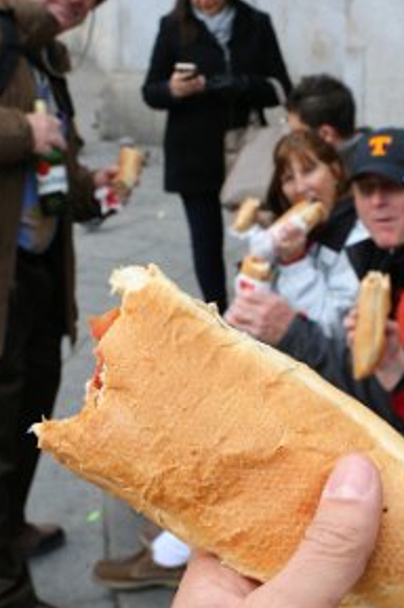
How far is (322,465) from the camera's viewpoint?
1290mm

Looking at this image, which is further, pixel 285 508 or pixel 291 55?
pixel 291 55

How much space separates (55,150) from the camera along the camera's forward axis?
10.4 ft

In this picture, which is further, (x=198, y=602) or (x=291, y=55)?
(x=291, y=55)

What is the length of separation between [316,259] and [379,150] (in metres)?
0.64

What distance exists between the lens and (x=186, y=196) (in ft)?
18.9

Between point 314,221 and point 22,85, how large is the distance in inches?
37.4

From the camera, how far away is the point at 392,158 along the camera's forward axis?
3.11 metres

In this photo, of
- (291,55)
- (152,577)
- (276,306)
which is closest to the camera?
(276,306)

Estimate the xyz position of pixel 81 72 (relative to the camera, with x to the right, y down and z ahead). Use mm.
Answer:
(-1907, -3638, 18129)

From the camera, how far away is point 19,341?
3.37 metres

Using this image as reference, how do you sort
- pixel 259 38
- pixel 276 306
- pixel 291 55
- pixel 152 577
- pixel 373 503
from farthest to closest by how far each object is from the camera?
pixel 291 55, pixel 259 38, pixel 152 577, pixel 276 306, pixel 373 503

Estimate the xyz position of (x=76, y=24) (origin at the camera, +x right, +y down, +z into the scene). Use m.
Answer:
(-0.38, -0.84, 3.47)

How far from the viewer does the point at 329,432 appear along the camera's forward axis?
4.20 feet

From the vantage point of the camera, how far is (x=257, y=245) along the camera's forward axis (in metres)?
3.37

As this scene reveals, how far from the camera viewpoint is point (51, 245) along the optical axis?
3.56m

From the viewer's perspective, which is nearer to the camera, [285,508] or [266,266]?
[285,508]

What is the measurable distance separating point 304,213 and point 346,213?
0.35m

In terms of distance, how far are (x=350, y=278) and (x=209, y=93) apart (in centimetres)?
231

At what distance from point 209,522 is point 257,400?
176 mm

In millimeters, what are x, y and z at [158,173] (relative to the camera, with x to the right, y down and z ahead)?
(-365, -1102, 9778)

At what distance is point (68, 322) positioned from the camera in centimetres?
368

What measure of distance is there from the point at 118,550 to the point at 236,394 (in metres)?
2.76
